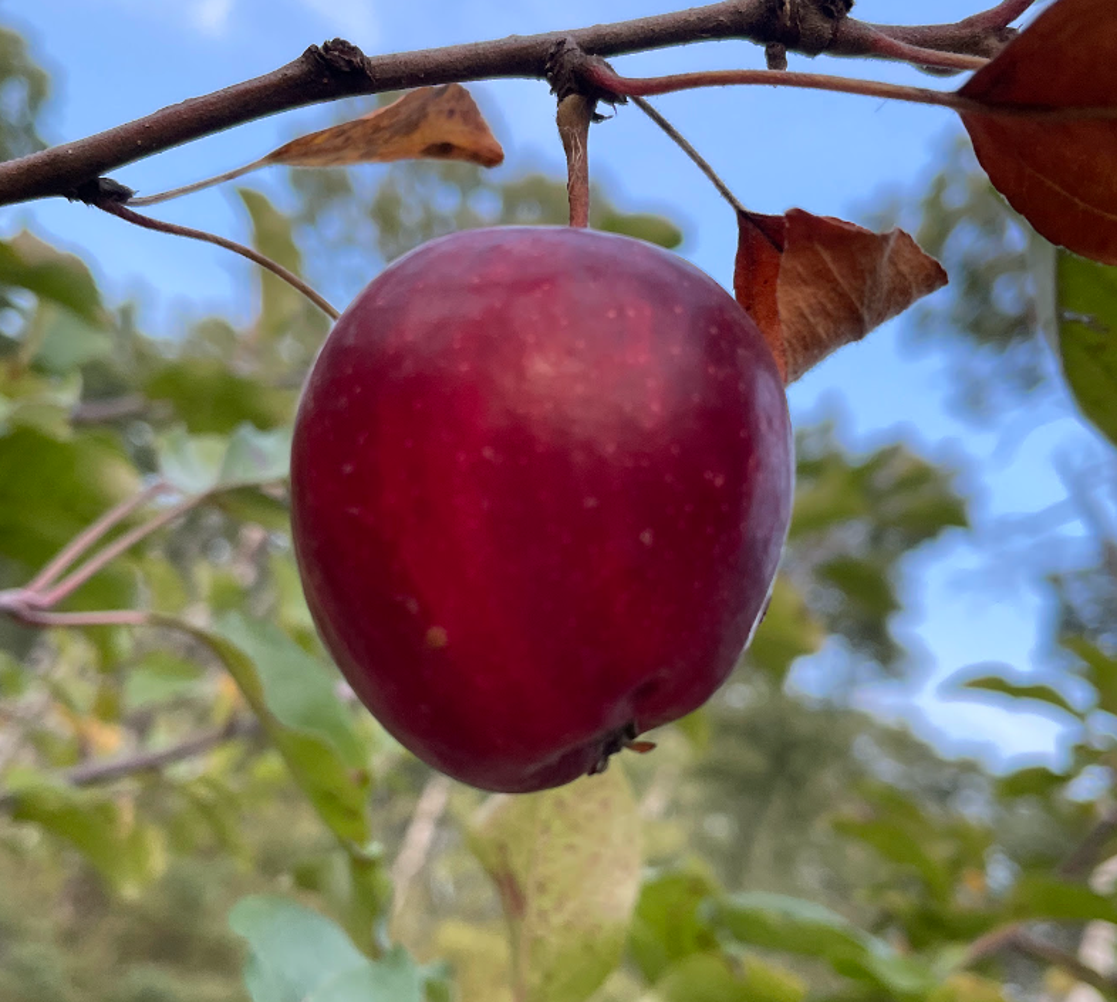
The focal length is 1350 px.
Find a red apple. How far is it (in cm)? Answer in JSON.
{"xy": [539, 496], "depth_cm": 14.2}
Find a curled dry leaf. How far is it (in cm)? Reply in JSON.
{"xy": [381, 138], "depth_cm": 17.7}
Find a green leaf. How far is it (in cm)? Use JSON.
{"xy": [820, 941], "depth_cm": 26.2}
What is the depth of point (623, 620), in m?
0.144
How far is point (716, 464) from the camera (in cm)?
14.7
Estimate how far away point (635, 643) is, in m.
0.145
